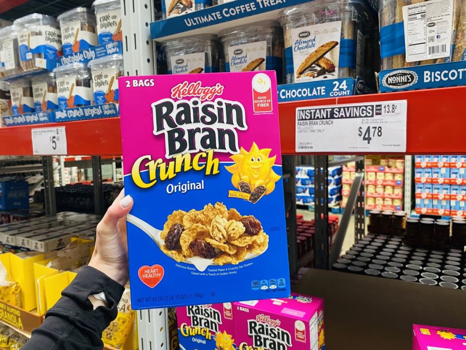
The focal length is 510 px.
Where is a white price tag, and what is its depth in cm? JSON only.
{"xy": [352, 128], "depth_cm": 97.1}
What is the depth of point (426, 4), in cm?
94.9
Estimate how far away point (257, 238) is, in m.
0.953
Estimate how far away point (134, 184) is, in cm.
95.2
